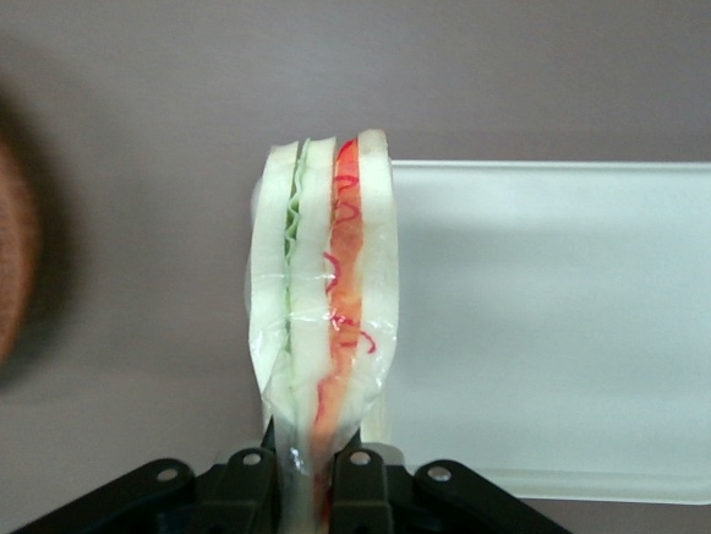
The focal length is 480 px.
How far off is the point at (x=88, y=147) from whoever took this picture?

34.0cm

Work out how far the point at (x=696, y=101) is from the camera's viewpoint.

31.0cm

Straight-line distance, the point at (x=471, y=85) to the point at (x=55, y=232)?

32.1cm

From this vantage point, how far off is the point at (x=55, y=232)?

35.6cm

